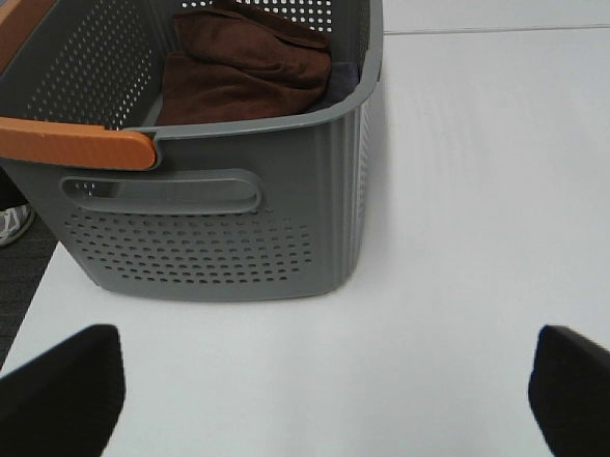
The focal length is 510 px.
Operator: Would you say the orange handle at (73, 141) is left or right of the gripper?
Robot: left
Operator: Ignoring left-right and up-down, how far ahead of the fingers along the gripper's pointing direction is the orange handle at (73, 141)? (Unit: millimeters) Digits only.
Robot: 171
